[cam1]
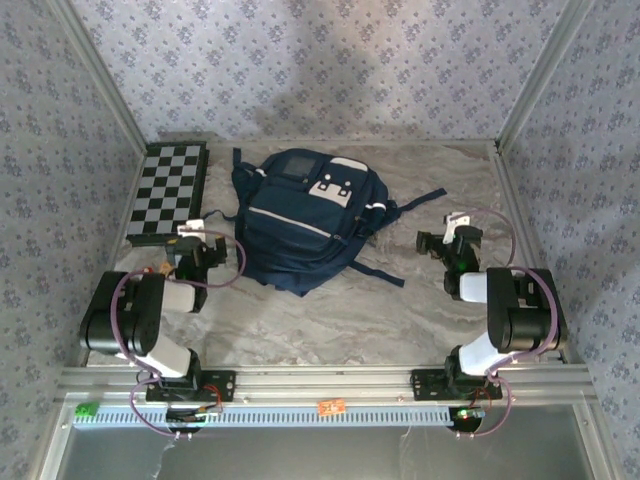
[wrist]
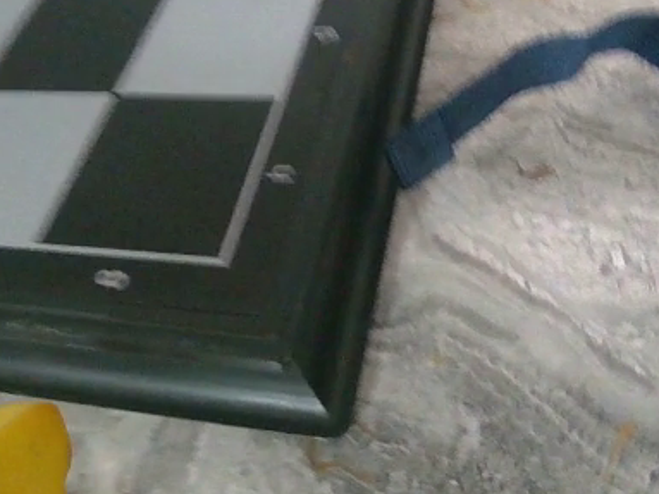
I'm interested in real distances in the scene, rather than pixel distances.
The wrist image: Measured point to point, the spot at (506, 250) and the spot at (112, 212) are 8.7 cm apart.
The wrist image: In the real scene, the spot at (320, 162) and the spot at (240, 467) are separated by 6.6 cm, point to point.
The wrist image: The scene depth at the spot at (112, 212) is 13.7 cm.
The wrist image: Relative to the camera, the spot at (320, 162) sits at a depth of 13.4 cm.
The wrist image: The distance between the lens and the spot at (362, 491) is 13.8 cm.
